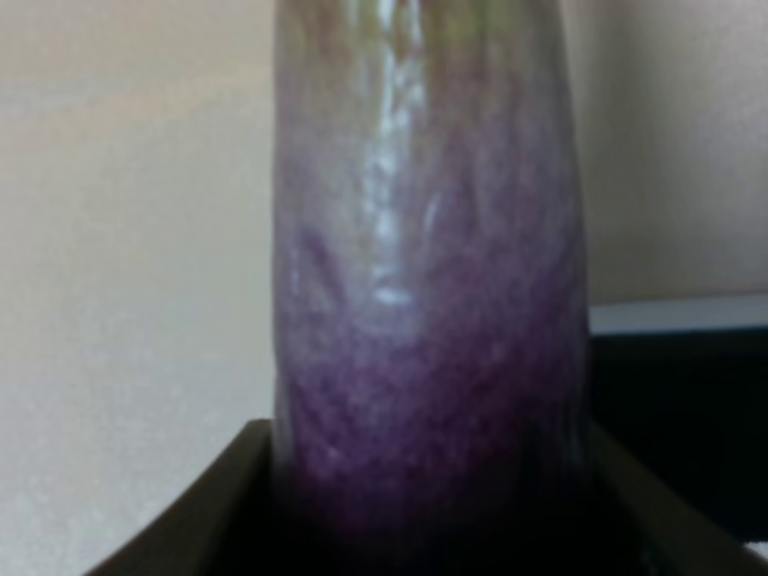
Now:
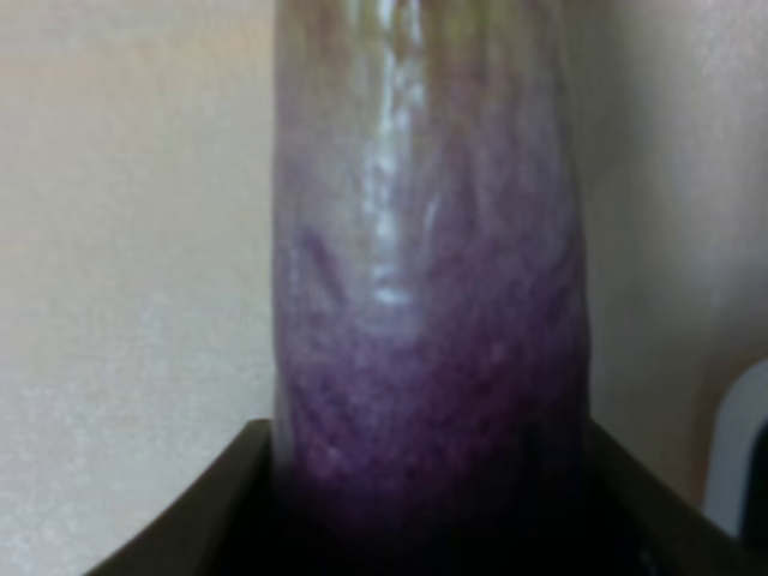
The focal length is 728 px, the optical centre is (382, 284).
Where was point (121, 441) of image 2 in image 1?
[64, 415]
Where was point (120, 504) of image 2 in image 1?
[68, 466]
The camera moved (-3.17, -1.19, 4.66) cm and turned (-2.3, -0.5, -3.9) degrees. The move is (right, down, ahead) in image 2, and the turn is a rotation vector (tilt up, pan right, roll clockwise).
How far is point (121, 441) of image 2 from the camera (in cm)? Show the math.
Match in image 1: (64, 415)
Lens distortion: small
With the camera's turn undone = (64, 415) rotated by (2.3, 0.5, 3.9) degrees = (66, 363)
Disparity in y = 363 − 441 = -78 px
Pixels from centre = 363 − 284 = 79 px
Depth = (focal length × move down − pixels from centre × move ahead) / disparity = (728 × (-1.19) − 79 × 4.66) / (-78) = (-866.32 − 368.14) / (-78) = -1234.46 / (-78) = 15.8 cm
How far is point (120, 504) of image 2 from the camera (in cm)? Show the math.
Match in image 1: (68, 466)
Lens distortion: small
With the camera's turn undone = (68, 466) rotated by (2.3, 0.5, 3.9) degrees = (68, 413)
Disparity in y = 413 − 504 = -91 px
Pixels from centre = 413 − 284 = 129 px
Depth = (focal length × move down − pixels from centre × move ahead) / disparity = (728 × (-1.19) − 129 × 4.66) / (-91) = (-866.32 − 601.14) / (-91) = -1467.46 / (-91) = 16.1 cm
